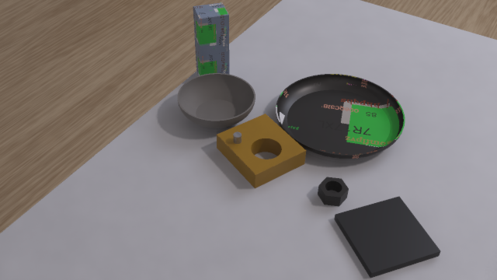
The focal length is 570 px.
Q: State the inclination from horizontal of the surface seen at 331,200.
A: 88°
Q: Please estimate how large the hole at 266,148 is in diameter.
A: 3.2 cm
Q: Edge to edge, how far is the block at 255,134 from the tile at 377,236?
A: 7.5 cm
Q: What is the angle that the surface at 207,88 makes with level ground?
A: 48°
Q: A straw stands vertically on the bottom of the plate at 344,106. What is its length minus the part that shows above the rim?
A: 1.4 cm
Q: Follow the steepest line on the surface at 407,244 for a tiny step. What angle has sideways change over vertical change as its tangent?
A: 90°
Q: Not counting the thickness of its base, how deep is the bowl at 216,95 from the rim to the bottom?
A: 2.4 cm
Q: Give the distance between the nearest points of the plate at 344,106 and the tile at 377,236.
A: 5.6 cm
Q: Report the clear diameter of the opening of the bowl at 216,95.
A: 8.5 cm
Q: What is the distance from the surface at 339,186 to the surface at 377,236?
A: 6.7 cm
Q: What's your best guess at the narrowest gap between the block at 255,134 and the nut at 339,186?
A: 3.7 cm
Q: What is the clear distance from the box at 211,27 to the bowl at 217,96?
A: 1.7 cm
